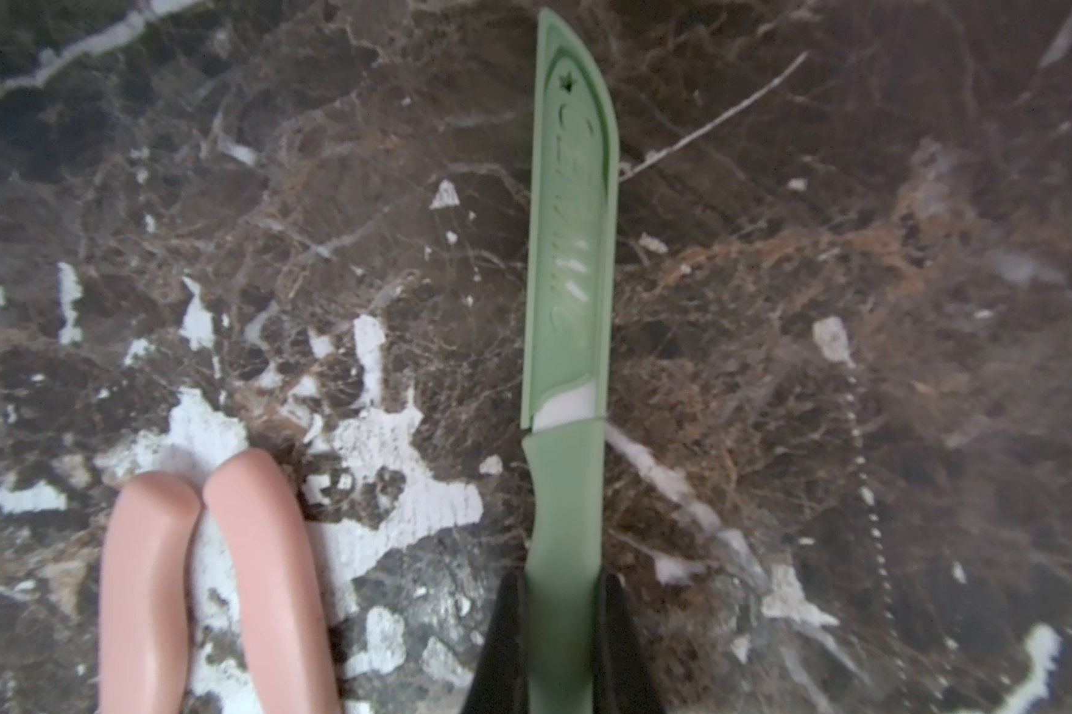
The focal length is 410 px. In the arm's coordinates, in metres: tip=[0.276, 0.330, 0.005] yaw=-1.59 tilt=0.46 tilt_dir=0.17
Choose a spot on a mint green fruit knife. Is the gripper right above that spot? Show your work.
Mint green fruit knife: pixel (576, 133)
Going straight down, the gripper lands at: (560, 600)
Error right in the image ≈ 0.002 m
Error up in the image ≈ 0.100 m
Image right, in the arm's axes = (cos(yaw), sin(yaw)) = (cos(-1.59), sin(-1.59)) = (-0.019, -1.000)
Image up, in the arm's axes = (-sin(yaw), cos(yaw)) = (1.000, -0.019)
Move = error right × image right + error up × image up = 0.002 × (-0.019, -1.000) + 0.100 × (1.000, -0.019) = (0.100, -0.004) m
New position = tip + move = (0.276, 0.330) + (0.100, -0.004) = (0.376, 0.326) m
Distance to move = √(0.100² + (-0.004)²) = 0.100 m
Lined up (within 0.02 m)? 0.100 ≥ 0.02, so no
